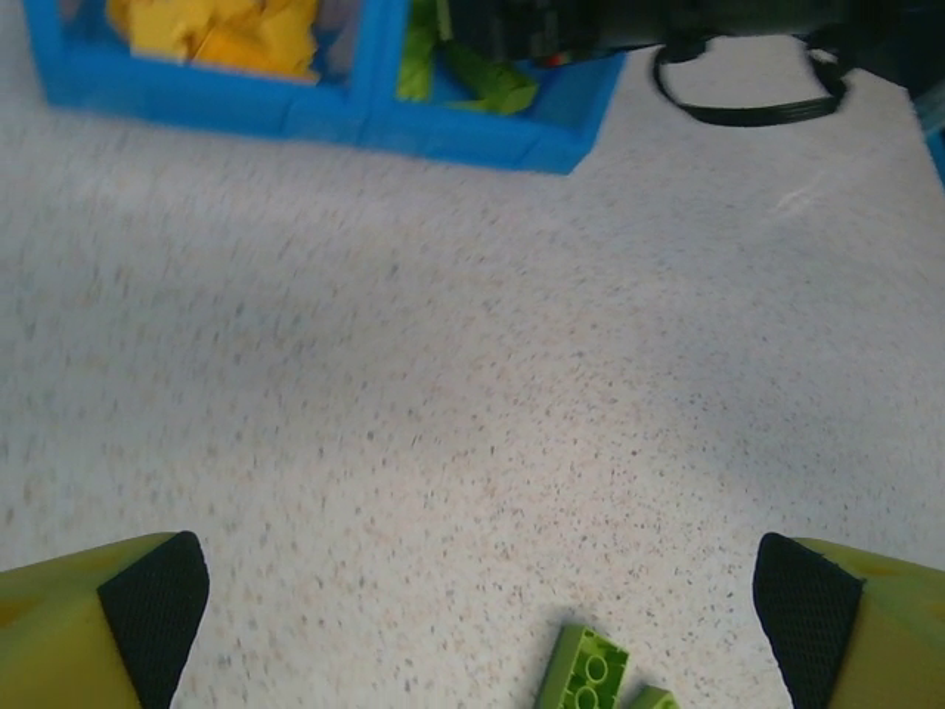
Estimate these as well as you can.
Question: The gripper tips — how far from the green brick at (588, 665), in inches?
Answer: The green brick at (588, 665) is 10.1 inches away.

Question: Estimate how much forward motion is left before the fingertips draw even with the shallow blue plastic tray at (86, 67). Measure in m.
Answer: The shallow blue plastic tray at (86, 67) is 0.217 metres ahead.

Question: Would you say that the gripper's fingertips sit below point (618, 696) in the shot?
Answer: No.

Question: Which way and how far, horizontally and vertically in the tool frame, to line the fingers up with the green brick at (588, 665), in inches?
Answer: To center the green brick at (588, 665) on the tool axis, the gripper moves 2.3 inches to the right and 8.4 inches down.

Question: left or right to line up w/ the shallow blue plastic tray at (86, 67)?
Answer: The answer is left.

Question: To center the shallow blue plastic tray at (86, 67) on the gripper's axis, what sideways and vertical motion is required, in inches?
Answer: Aligning the claw with the shallow blue plastic tray at (86, 67) in the gripper frame takes 7.1 inches to the left and 2.8 inches up.

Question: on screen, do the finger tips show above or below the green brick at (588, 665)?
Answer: In the picture, the finger tips are above the green brick at (588, 665).

